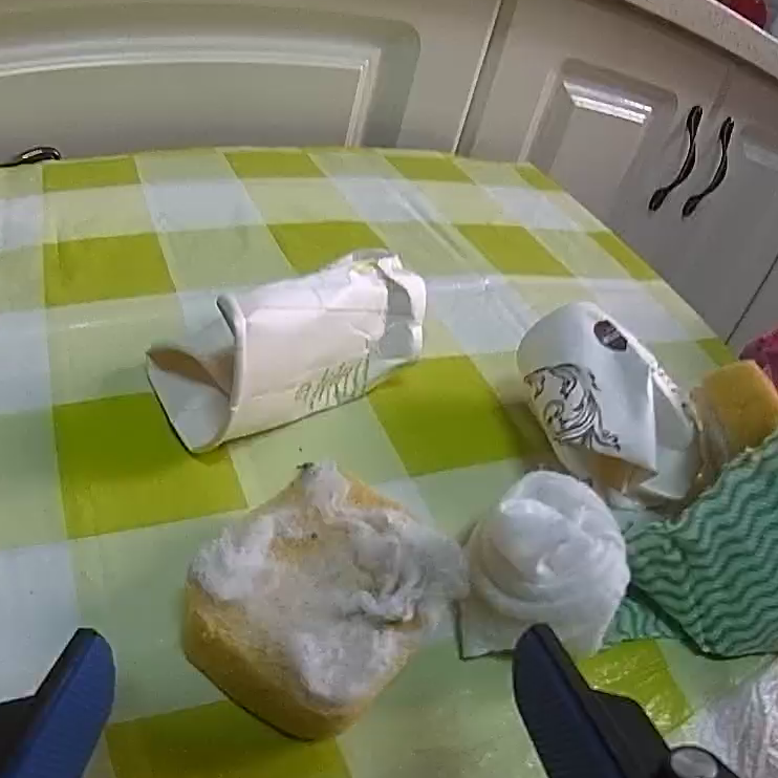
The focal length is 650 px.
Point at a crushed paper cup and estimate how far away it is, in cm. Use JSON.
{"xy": [294, 366], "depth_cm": 20.0}
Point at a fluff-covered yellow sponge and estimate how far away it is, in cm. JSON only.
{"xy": [320, 612], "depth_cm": 14.9}
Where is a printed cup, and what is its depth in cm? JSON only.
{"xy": [587, 403], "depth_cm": 20.2}
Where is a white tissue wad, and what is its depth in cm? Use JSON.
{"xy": [550, 565], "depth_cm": 15.5}
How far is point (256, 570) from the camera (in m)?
0.155
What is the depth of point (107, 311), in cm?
25.1
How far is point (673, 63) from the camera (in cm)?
43.7
